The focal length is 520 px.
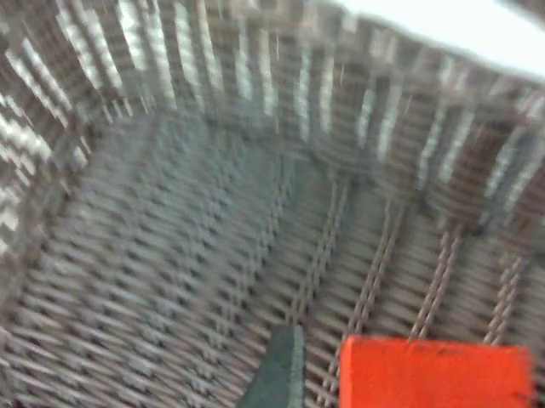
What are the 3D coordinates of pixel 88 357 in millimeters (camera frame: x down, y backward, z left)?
(50, -190, 66)

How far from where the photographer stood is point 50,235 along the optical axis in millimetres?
199

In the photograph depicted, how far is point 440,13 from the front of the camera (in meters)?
0.221

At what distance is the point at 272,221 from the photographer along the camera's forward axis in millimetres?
197

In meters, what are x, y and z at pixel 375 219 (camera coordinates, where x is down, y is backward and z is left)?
(0.000, -0.193, -0.039)

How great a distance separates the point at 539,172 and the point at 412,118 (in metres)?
0.041

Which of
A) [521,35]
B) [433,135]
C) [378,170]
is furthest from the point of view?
[521,35]

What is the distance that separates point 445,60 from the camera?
153 mm

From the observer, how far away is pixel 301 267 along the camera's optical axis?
0.192m

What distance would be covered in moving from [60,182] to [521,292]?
17.5 centimetres

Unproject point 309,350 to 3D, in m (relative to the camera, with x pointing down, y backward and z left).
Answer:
(0.047, -0.185, -0.014)

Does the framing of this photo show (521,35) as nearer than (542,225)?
No

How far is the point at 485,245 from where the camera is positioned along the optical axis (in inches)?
7.38

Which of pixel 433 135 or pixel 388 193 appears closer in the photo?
pixel 433 135

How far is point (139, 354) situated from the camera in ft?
0.619

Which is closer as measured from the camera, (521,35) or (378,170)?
(378,170)

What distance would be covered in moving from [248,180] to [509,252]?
99mm

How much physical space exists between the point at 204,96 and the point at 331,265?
80 millimetres

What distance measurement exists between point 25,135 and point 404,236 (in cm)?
14.3

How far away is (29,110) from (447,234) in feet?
0.517

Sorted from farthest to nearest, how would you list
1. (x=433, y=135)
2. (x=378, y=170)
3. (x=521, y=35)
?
1. (x=521, y=35)
2. (x=378, y=170)
3. (x=433, y=135)

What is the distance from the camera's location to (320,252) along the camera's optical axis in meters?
0.192

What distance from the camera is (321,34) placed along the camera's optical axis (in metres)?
0.158
